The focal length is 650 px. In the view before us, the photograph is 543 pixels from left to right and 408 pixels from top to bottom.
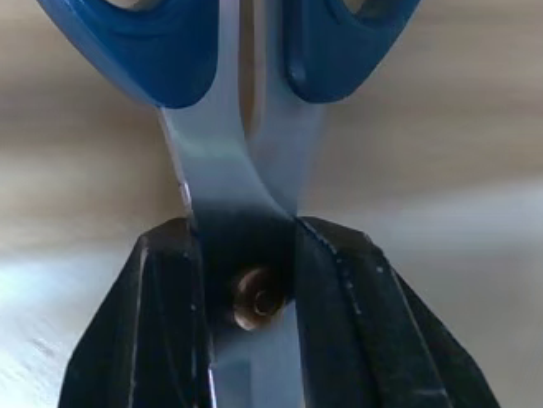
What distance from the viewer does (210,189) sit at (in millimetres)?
94

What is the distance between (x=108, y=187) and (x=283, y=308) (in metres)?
0.040

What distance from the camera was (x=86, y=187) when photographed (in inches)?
4.58

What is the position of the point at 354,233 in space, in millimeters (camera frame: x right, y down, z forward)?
(11, 4, 95)

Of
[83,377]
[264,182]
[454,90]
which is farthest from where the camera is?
[454,90]

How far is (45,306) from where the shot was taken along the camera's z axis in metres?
0.115

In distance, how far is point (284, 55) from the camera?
0.311 ft

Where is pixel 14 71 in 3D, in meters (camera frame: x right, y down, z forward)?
(-0.047, -0.024, 0.113)

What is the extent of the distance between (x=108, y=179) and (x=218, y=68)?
0.126ft

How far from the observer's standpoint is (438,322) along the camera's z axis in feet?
0.259

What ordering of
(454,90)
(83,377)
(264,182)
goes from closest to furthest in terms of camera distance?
1. (83,377)
2. (264,182)
3. (454,90)

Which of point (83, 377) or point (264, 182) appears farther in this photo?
point (264, 182)

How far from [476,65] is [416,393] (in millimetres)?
85

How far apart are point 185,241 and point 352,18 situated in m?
0.041

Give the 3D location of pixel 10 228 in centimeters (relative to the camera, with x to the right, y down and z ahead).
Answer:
(-4.7, 0.5, 11.4)

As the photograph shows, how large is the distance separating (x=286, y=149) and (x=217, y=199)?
0.52 inches

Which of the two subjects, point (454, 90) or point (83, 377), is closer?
point (83, 377)

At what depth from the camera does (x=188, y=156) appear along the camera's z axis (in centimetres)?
9.2

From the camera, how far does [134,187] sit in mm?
118

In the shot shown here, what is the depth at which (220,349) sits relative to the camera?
0.099 metres

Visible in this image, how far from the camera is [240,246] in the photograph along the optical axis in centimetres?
9.7

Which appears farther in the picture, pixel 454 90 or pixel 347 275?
pixel 454 90

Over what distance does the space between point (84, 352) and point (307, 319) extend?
0.108ft
